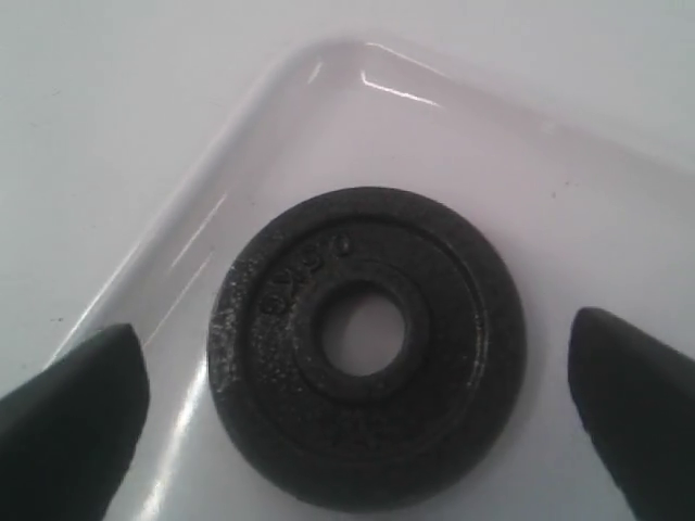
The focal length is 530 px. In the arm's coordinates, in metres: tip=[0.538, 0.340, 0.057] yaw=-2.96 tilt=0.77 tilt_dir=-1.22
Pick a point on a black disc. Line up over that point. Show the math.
Black disc: at (380, 440)
Spot straight below the gripper: (357, 392)
Offset right in the image: about 0.006 m
Offset up in the image: about -0.011 m
Image right, in the arm's axes = (cos(yaw), sin(yaw)) = (cos(-2.96), sin(-2.96)) = (-0.984, -0.181)
Image up, in the arm's axes = (-sin(yaw), cos(yaw)) = (0.181, -0.984)
Move = offset right * image right + offset up * image up = 0.006 * (-0.984, -0.181) + (-0.011) * (0.181, -0.984) = (-0.008, 0.010) m
Target = tip + move = (0.538, 0.340) + (-0.008, 0.010) = (0.530, 0.350) m
Distance to move = sqrt((-0.008)^2 + 0.010^2) = 0.013 m
Lined up already (within 0.02 m)? 0.013 < 0.02, so yes
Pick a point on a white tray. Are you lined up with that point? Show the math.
White tray: at (588, 217)
Spot straight below the gripper: (357, 392)
Offset right in the image: about 0.071 m
Offset up in the image: about 0.056 m
Image right, in the arm's axes = (cos(yaw), sin(yaw)) = (cos(-2.96), sin(-2.96)) = (-0.984, -0.181)
Image up, in the arm's axes = (-sin(yaw), cos(yaw)) = (0.181, -0.984)
Move = offset right * image right + offset up * image up = 0.071 * (-0.984, -0.181) + 0.056 * (0.181, -0.984) = (-0.060, -0.068) m
Target = tip + move = (0.538, 0.340) + (-0.060, -0.068) = (0.478, 0.272) m
Distance to move = sqrt((-0.060)^2 + (-0.068)^2) = 0.091 m
Lined up (within 0.02 m)? 0.091 >= 0.02, so no
